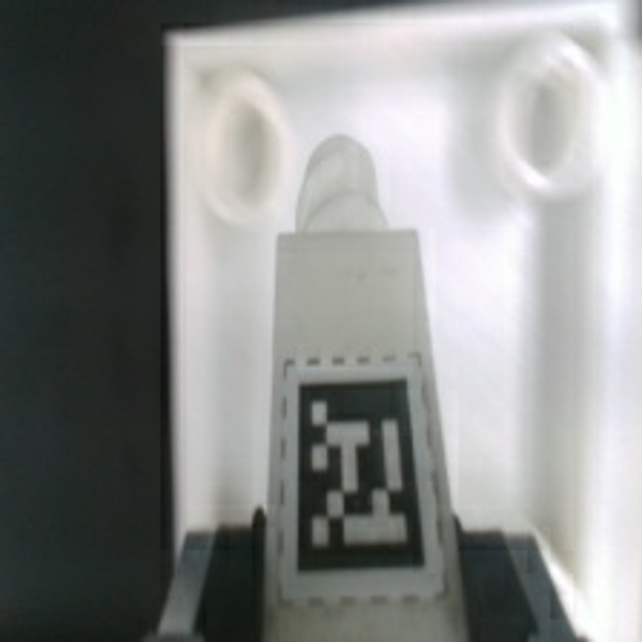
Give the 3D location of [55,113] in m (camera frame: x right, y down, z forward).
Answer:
(-0.116, -0.049, 0.195)

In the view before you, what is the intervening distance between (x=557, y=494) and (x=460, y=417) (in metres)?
0.046

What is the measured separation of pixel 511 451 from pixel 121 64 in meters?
0.192

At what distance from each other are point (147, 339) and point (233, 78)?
7.4 cm

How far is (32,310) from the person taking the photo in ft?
0.651

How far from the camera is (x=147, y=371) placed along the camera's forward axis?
0.200 m

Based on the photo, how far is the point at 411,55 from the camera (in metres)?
0.192

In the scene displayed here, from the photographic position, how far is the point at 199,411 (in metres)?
0.201

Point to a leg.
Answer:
[351, 345]

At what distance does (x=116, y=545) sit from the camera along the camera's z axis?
204 millimetres

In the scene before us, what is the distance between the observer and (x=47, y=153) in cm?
19.6

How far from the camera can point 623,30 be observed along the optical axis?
0.619 feet

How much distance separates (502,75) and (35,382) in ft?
0.705

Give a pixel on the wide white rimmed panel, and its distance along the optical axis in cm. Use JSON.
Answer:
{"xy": [431, 202], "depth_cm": 19.4}

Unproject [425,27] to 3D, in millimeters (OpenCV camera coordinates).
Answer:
(42, -68, 191)

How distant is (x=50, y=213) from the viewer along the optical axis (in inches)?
7.74
